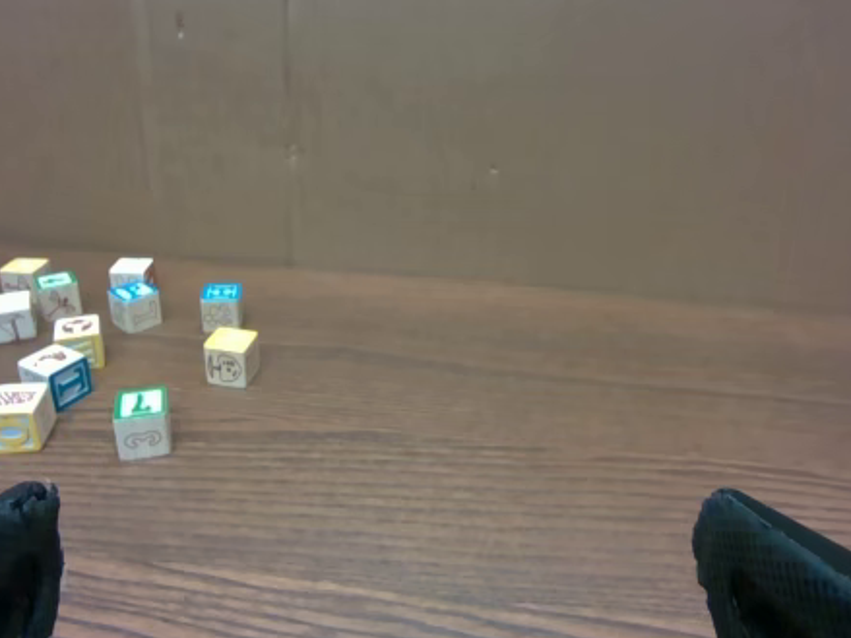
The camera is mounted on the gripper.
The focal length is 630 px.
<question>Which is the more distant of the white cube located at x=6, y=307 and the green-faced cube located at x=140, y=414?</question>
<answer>The white cube</answer>
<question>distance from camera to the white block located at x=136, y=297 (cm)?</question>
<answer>About 50.3 cm</answer>
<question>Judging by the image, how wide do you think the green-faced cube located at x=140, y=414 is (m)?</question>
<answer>About 0.031 m</answer>
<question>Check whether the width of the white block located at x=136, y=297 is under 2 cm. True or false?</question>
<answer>False</answer>
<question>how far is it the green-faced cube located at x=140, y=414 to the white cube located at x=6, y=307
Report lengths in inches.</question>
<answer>About 7.7 in</answer>
